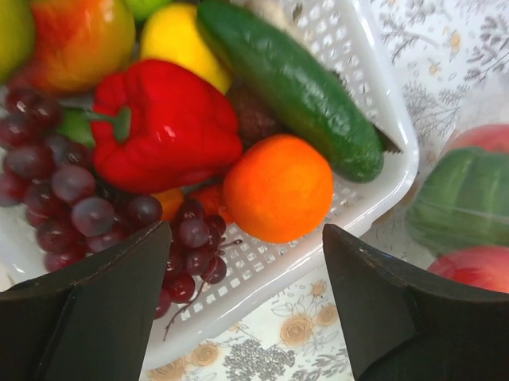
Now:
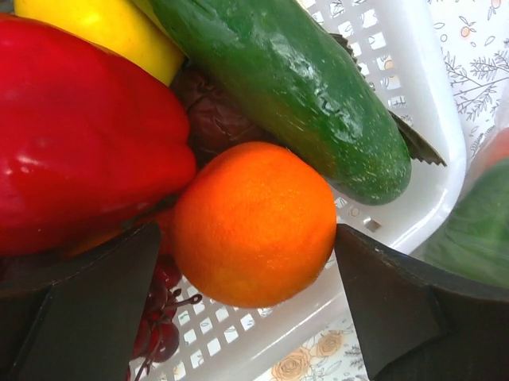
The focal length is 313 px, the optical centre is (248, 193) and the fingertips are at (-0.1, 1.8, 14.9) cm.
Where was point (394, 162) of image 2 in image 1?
[371, 149]
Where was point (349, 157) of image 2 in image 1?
[341, 144]
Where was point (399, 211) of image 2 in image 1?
[375, 187]
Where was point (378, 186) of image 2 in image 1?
[361, 166]
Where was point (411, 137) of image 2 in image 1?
[382, 135]
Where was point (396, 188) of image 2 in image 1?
[374, 168]
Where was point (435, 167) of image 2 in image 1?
[398, 155]
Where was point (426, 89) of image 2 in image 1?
[389, 106]
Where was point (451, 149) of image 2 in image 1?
[408, 144]
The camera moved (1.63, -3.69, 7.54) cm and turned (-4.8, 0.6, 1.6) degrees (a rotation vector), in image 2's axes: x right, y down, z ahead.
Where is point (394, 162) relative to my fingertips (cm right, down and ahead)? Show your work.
Match in image 1: (371, 149)
Lens distortion: small
With the camera's turn undone = (371, 149) rotated by (4.8, -0.6, -1.6) degrees = (367, 119)
Parallax in y = 119 - 162 = -43 px
Pixels from centre = 119 - 193 = -74 px
Depth = (focal length * move down - pixels from centre * move ahead) / parallax = (313 * (-3.69) - (-74) * 7.54) / (-43) = (-1154.97 - (-557.96)) / (-43) = -597.01 / (-43) = 13.9 cm
Right of the camera = (x - centre x) * depth / focal length = (394 - 248) * 13.9 / 313 = 6.5 cm
Down from the camera = (y - centre y) * depth / focal length = (162 - 193) * 13.9 / 313 = -1.4 cm
From the fingertips = (right, down, depth) - fingertips = (6.5, -1.4, 13.9) - (-0.1, 1.8, 14.9) = (6.6, -3.2, -1.0) cm
If I closed now, would that point be between the fingertips? no
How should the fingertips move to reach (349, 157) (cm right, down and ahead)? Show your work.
Match in image 1: (341, 144)
Lens distortion: small
With the camera's turn undone = (341, 144) rotated by (4.8, -0.6, -1.6) degrees = (337, 114)
Parallax in y = 114 - 157 = -43 px
Pixels from centre = 114 - 193 = -79 px
Depth = (focal length * move down - pixels from centre * move ahead) / parallax = (313 * (-3.69) - (-79) * 7.54) / (-43) = (-1154.97 - (-595.66)) / (-43) = -559.31 / (-43) = 13.0 cm
Right of the camera = (x - centre x) * depth / focal length = (349 - 248) * 13.0 / 313 = 4.2 cm
Down from the camera = (y - centre y) * depth / focal length = (157 - 193) * 13.0 / 313 = -1.5 cm
From the fingertips = (right, down, depth) - fingertips = (4.2, -1.5, 13.0) - (-0.1, 1.8, 14.9) = (4.3, -3.3, -1.9) cm
If I closed now, would that point be between the fingertips? no
